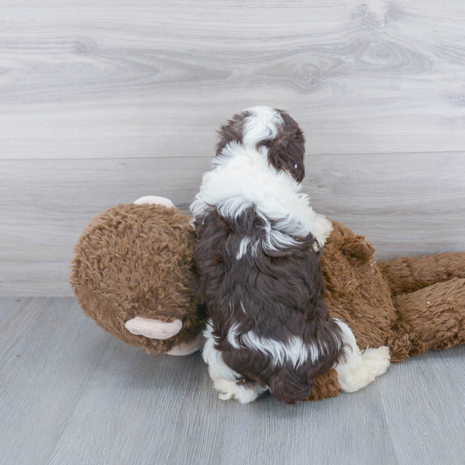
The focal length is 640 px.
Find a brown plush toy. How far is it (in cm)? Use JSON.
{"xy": [354, 292], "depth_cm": 65.6}
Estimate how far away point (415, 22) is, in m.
0.694
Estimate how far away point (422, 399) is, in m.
0.619
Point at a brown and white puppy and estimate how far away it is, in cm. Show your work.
Location: (267, 268)
Edges: (242, 113), (291, 402)
Span in the image = √((291 - 242)² + (402 - 113)²) = 293 px
Real span ≈ 27.2 cm
Depth = focal length × real span / span in the image = 640 × 27.2 / 293 = 59.4 cm
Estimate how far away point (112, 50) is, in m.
0.714
